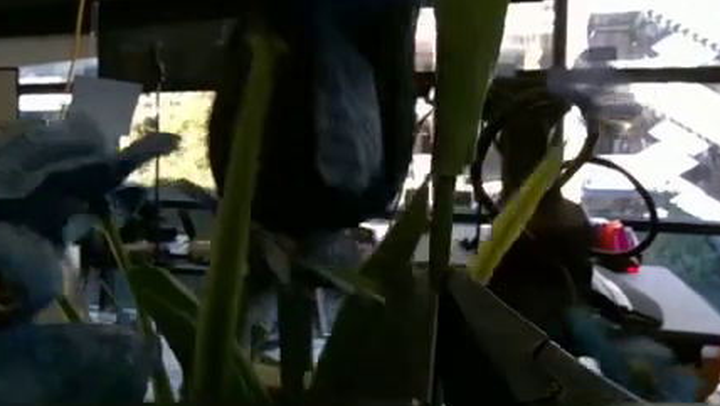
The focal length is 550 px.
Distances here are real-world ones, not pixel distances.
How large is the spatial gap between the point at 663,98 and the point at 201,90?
9.140 ft

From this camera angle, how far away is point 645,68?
2.899 meters

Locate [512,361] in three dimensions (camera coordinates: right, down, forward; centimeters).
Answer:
(1.9, 2.0, 6.8)

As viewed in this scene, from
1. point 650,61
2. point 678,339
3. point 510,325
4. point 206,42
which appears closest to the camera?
point 510,325

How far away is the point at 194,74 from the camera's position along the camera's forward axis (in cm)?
357.8

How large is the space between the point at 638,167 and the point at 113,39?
337.3 centimetres

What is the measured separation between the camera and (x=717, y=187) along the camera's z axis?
2.829m

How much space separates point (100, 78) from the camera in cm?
370.1

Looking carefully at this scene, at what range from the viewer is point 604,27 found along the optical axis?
9.639 ft

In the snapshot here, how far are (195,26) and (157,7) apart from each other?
29.3 centimetres

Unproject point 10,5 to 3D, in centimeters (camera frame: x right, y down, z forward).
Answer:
(-226.4, -127.9, 363.0)

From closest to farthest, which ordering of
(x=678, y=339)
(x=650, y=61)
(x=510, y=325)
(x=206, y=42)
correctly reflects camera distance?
(x=510, y=325), (x=678, y=339), (x=650, y=61), (x=206, y=42)

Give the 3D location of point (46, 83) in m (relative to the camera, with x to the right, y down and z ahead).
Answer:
(-2.055, -0.784, 3.665)

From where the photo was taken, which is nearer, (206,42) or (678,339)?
(678,339)

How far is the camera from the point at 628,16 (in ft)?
9.512

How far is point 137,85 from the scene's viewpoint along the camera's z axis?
11.642 ft

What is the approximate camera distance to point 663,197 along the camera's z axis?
2909 millimetres

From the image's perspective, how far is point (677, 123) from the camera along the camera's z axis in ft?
9.437

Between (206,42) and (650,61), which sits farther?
(206,42)

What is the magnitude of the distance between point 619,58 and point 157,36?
285.0 centimetres

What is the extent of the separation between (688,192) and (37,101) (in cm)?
405.0

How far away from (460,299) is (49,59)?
13.824ft
